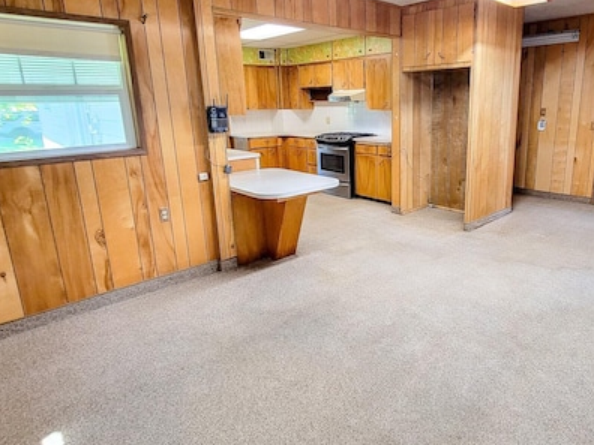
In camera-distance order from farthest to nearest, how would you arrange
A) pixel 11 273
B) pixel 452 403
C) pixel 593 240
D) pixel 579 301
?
pixel 593 240
pixel 11 273
pixel 579 301
pixel 452 403

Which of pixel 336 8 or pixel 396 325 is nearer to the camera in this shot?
pixel 396 325

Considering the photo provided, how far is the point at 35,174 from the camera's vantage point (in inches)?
111

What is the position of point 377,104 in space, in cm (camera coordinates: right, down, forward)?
(120, -173, 518)

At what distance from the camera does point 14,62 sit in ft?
8.89

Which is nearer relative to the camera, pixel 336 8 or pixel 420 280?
pixel 420 280

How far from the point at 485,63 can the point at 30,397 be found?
4.43 metres

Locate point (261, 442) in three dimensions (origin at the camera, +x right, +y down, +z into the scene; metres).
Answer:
(-0.12, 0.96, 1.81)

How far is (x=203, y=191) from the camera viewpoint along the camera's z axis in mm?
3437

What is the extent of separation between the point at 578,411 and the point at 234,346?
1.91 m

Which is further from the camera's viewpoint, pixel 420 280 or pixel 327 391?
pixel 420 280

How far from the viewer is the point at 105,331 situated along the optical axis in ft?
9.40

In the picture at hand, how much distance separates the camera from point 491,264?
3.20 m

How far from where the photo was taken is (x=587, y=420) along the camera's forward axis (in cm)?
160

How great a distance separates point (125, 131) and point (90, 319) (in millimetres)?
1383

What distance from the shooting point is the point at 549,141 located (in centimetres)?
479

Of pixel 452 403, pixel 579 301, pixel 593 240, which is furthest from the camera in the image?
pixel 593 240

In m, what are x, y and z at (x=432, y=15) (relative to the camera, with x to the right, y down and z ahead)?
(1.55, -2.35, 3.85)

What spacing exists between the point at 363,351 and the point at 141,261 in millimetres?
1940

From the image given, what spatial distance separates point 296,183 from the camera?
338 cm

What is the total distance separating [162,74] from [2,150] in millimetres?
1104

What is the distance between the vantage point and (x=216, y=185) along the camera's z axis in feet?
11.2

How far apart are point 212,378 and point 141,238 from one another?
144 cm
